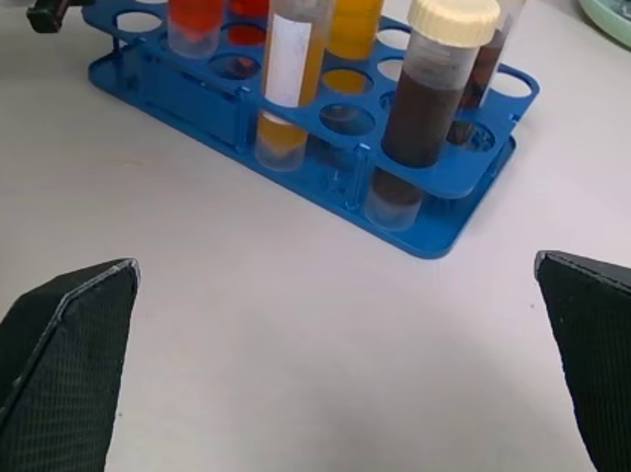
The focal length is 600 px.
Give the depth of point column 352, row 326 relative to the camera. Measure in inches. 10.2 inches
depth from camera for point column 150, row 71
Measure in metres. 0.314 metres
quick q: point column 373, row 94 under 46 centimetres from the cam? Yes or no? yes
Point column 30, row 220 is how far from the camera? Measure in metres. 0.274 metres
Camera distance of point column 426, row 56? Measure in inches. 9.2 inches
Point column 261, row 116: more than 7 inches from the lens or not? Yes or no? yes
